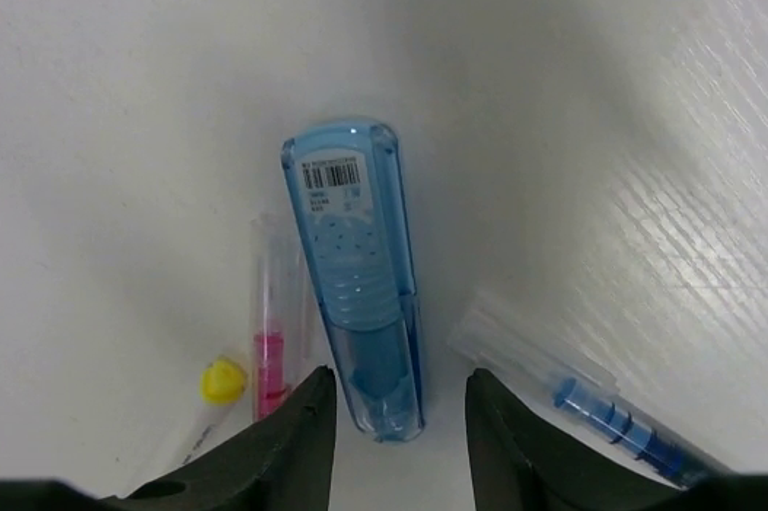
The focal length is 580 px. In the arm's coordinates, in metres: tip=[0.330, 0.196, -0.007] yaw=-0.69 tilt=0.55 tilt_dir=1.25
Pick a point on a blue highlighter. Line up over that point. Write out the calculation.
Blue highlighter: pixel (340, 165)
Spot straight below the gripper: (400, 379)
Error right in the picture ≈ -0.011 m
Error up in the picture ≈ 0.054 m
Picture right, in the arm's axes = (cos(yaw), sin(yaw)) = (cos(-0.69), sin(-0.69)) = (0.771, -0.637)
Picture up, in the arm's axes = (-sin(yaw), cos(yaw)) = (0.637, 0.771)
Move = error right × picture right + error up × picture up = -0.011 × (0.771, -0.637) + 0.054 × (0.637, 0.771) = (0.026, 0.049) m
New position = tip + move = (0.330, 0.196) + (0.026, 0.049) = (0.356, 0.245) m
Distance to move = √(0.026² + 0.049²) = 0.055 m
Lined up before moving (within 0.02 m)? 0.055 ≥ 0.02, so no
